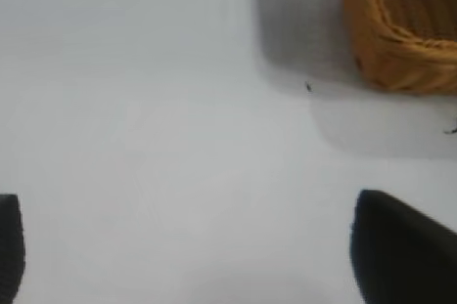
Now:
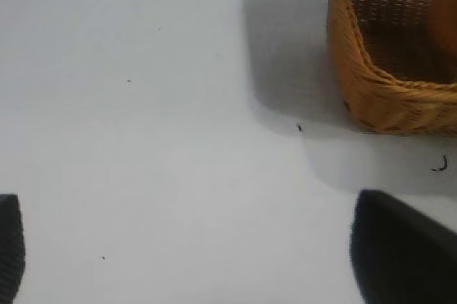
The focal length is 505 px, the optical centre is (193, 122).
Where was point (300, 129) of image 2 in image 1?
[309, 89]
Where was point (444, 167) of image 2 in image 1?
[456, 129]
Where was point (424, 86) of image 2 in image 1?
[444, 45]
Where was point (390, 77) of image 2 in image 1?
[409, 36]
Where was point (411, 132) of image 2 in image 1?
[425, 92]
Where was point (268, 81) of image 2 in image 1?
[276, 35]
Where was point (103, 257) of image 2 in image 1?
[102, 219]
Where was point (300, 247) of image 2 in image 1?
[305, 211]
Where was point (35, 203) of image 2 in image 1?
[32, 163]
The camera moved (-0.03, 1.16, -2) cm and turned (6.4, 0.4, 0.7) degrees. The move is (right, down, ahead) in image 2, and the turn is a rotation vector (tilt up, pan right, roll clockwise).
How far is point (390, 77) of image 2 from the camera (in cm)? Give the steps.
Same point in image 1: (409, 36)
Lens distortion: small
Without the rotation = (409, 36) rotated by (-6.4, -0.4, -0.7) degrees = (401, 91)
Parallax in y = 91 - 77 = 14 px
Pixels from centre = 91 - 122 = -31 px
Depth = (focal length · move down - pixels from centre · move ahead) / parallax = (505 · 1.16 - (-31) · (-2)) / 14 = (585.8 - 62) / 14 = 523.8 / 14 = 37.4 cm
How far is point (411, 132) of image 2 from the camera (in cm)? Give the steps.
Same point in image 1: (425, 92)
Lens distortion: small
Without the rotation = (425, 92) rotated by (-6.4, -0.4, -0.7) degrees = (421, 146)
Parallax in y = 146 - 132 = 14 px
Pixels from centre = 146 - 122 = 24 px
Depth = (focal length · move down - pixels from centre · move ahead) / parallax = (505 · 1.16 - 24 · (-2)) / 14 = (585.8 - (-48)) / 14 = 633.8 / 14 = 45.3 cm
